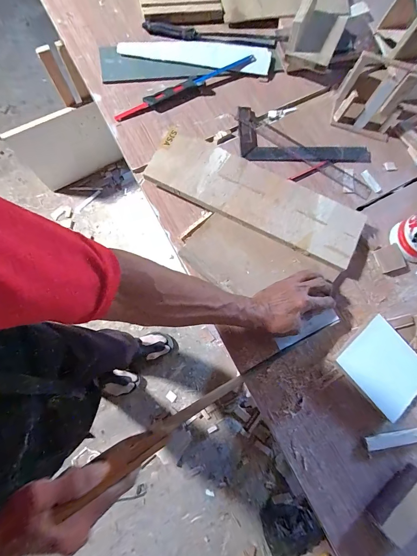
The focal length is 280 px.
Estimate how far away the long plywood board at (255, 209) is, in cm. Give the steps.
Edges: (156, 150), (357, 244)
Actual span across the line of sight ≈ 38.8 cm
Span in the image = √((357 − 156)² + (244 − 150)²) = 222 px
Distance from the camera = focal length × actual span ÷ span in the image = 280 × 38.8 ÷ 222 = 48.9 cm
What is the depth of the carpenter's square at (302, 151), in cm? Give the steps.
Edges: (237, 115), (371, 161)
Actual span across the line of sight ≈ 27.8 cm
Span in the image = √((371 − 237)² + (161 − 115)²) = 142 px
Distance from the camera = focal length × actual span ÷ span in the image = 280 × 27.8 ÷ 142 = 54.8 cm
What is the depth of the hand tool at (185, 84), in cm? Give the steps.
Edges: (114, 117), (254, 57)
Actual span across the line of sight ≈ 30.2 cm
Span in the image = √((254 − 114)² + (117 − 57)²) = 152 px
Distance from the camera = focal length × actual span ÷ span in the image = 280 × 30.2 ÷ 152 = 55.6 cm
